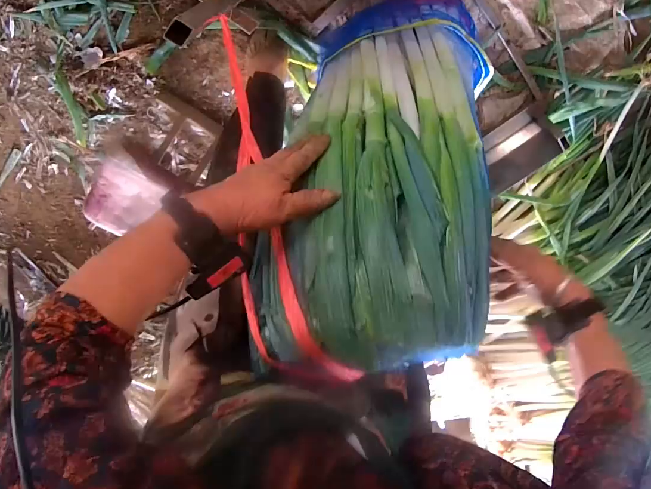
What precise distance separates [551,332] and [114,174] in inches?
30.67

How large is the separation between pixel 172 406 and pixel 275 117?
55.8 centimetres

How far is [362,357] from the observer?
316 millimetres

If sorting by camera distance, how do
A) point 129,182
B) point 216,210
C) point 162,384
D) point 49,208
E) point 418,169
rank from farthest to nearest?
point 49,208 > point 129,182 > point 162,384 > point 418,169 > point 216,210

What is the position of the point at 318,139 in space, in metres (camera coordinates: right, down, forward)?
(-0.009, -0.118, 0.401)

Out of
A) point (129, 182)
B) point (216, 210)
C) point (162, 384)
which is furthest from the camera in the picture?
point (129, 182)

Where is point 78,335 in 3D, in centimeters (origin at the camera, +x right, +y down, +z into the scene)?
(-18.8, 6.7, 22.5)

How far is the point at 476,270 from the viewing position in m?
0.354

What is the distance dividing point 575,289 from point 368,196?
27.7 cm

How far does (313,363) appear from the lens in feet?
1.115

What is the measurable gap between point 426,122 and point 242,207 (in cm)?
23.6

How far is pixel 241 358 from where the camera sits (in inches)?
16.40

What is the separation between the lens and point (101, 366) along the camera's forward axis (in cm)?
22.6

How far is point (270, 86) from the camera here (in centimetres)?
68.9

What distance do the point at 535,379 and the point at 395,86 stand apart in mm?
1213

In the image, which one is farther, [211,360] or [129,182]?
[129,182]

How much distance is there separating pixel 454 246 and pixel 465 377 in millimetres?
1213

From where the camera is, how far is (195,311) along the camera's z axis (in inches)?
16.68

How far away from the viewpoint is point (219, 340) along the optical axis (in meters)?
0.421

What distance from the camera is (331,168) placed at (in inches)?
15.27

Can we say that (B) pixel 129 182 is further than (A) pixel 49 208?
No

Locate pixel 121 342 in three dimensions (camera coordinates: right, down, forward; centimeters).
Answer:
(-16.4, 7.7, 25.5)

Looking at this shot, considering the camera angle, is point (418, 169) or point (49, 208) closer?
point (418, 169)
